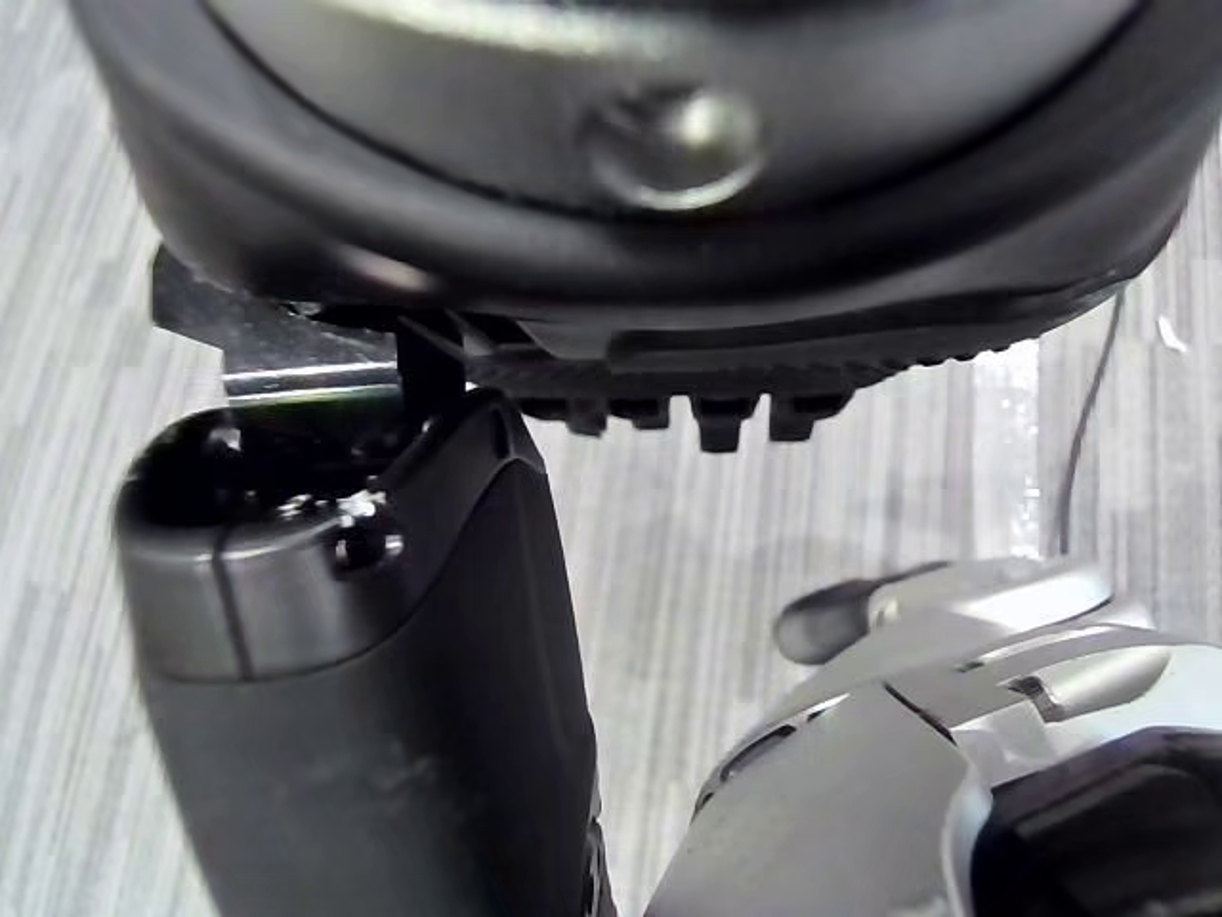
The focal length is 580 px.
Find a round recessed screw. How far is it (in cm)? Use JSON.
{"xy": [673, 151], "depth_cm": 5.0}
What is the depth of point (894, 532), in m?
0.56
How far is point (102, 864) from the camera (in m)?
0.59
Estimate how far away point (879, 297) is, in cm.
5.9
